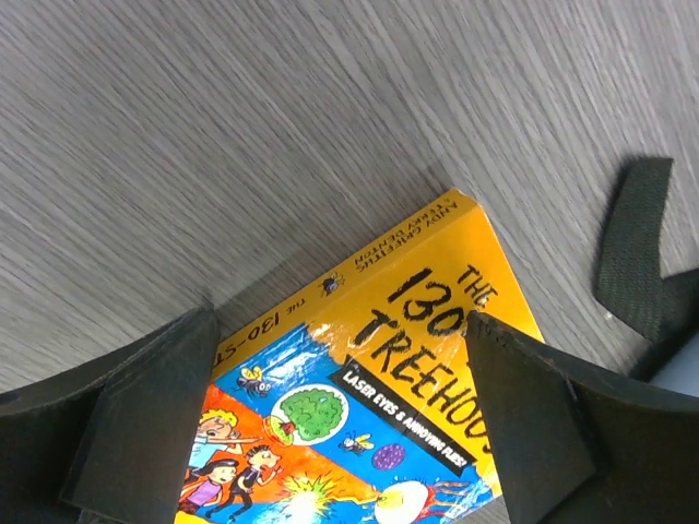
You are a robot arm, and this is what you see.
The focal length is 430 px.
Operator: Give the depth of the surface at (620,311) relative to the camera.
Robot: Its depth is about 18.5 cm.
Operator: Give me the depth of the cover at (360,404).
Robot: The cover at (360,404) sits about 15.4 cm away.
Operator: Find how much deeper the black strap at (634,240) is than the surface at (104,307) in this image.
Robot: About 3.1 cm.
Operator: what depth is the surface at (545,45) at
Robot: Approximately 13.6 cm.
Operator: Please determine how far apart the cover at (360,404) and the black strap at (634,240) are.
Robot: The distance is about 12.7 cm.
